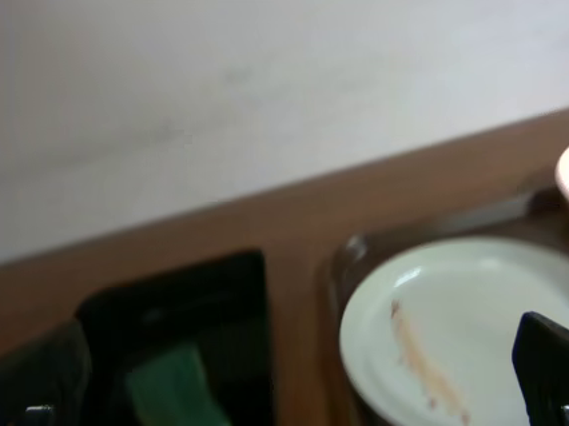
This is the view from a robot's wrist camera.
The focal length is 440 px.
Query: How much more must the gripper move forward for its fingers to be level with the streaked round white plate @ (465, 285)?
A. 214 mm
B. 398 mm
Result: A. 214 mm
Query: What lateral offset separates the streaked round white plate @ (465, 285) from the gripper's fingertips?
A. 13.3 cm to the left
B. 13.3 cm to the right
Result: B. 13.3 cm to the right
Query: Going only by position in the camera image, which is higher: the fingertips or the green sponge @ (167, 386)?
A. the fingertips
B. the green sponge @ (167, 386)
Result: A. the fingertips
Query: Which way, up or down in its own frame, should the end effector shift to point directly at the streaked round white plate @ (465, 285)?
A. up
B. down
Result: B. down
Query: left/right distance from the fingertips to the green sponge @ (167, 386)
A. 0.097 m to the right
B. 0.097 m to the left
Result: B. 0.097 m to the left
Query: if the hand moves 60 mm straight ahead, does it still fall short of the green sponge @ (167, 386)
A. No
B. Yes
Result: B. Yes
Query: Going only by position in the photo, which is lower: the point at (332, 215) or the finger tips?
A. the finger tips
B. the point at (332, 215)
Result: A. the finger tips
